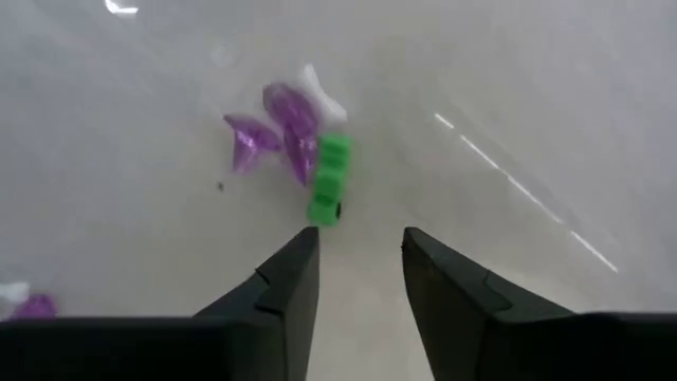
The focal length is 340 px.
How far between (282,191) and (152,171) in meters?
0.056

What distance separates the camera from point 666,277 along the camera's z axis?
0.131 meters

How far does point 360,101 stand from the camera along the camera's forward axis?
13.3cm

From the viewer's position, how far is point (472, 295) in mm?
66

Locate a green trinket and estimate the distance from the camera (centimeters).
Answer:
(329,182), 12.6 centimeters

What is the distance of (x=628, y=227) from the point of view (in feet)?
0.427

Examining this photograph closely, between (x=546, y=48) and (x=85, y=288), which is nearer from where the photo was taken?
(x=546, y=48)

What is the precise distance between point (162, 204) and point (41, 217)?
2.26 inches

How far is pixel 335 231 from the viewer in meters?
0.141

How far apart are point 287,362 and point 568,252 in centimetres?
12.4

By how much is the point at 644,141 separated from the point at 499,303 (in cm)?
11.2

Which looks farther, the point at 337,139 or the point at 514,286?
the point at 337,139

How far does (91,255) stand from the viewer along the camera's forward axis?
5.96 inches

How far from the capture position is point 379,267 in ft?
0.463

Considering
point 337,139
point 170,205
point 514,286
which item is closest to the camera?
point 514,286

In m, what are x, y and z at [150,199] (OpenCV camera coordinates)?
(-0.079, 0.005, 0.146)

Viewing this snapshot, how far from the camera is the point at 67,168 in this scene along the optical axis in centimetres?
14.7

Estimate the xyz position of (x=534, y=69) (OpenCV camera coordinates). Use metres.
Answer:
(0.073, -0.044, 0.126)
